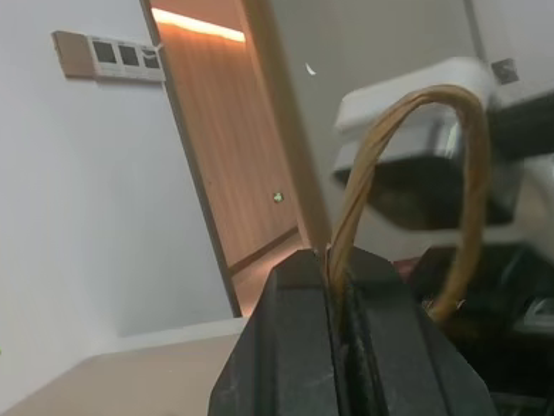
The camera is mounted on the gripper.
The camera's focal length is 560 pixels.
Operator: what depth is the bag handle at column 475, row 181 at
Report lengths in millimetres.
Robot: 102
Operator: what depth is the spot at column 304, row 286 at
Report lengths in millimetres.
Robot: 77
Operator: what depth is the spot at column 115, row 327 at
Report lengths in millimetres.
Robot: 1013
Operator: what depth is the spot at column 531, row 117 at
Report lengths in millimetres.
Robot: 111
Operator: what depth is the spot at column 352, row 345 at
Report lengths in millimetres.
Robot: 71
